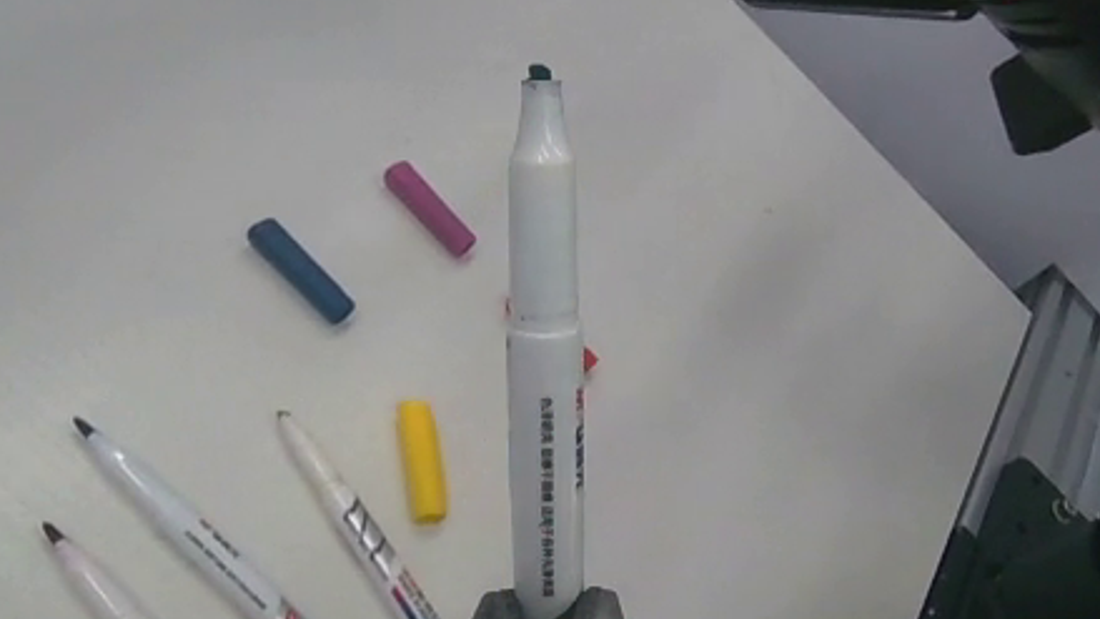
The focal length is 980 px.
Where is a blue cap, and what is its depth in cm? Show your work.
Pixel: (299, 269)
Endpoints: (254, 224), (348, 318)
Size in the image = √((348 - 254)² + (318 - 224)²) = 133 px
Physical size ≈ 4.4 cm
Distance from the camera = focal length · physical size / size in the image = 980 · 4.4 / 133 = 32.4 cm
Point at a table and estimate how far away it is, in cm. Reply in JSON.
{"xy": [21, 66], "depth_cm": 31.4}
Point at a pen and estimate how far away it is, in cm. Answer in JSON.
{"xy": [544, 317], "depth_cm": 11.9}
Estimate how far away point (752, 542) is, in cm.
39.9
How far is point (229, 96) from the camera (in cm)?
35.4
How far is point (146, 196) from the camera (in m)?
0.32
